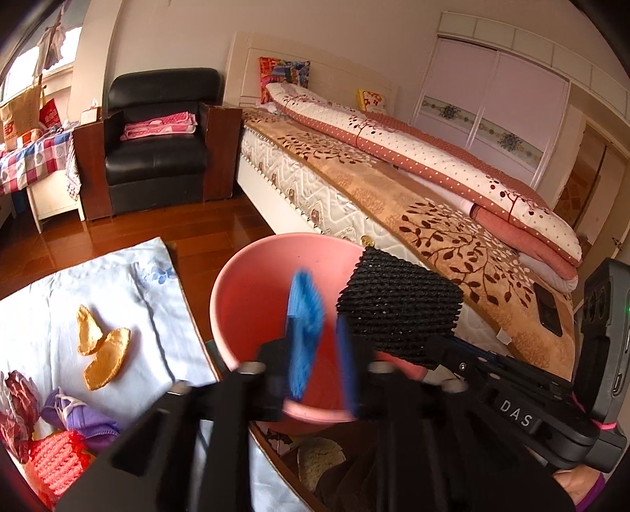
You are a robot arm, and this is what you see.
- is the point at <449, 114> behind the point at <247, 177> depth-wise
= yes
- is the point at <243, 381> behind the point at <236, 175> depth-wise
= no
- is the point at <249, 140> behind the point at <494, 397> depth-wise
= yes
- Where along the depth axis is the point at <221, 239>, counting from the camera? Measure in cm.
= 105.7
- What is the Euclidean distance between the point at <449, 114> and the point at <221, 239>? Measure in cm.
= 279.1
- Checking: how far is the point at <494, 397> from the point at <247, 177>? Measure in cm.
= 127.4
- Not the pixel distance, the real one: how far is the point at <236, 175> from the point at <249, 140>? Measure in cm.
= 28.0
